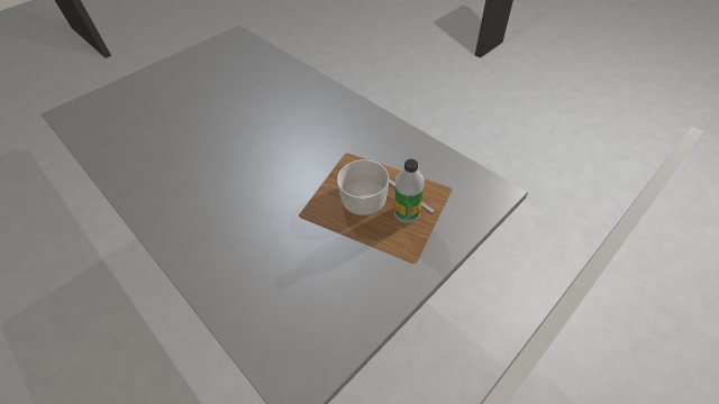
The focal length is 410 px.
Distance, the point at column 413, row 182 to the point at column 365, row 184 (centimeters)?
21 centimetres
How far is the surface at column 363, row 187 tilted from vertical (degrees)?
90°
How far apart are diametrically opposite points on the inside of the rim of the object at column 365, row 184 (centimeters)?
13 centimetres
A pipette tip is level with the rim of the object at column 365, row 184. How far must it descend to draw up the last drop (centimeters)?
7 centimetres
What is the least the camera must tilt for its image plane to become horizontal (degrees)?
39°
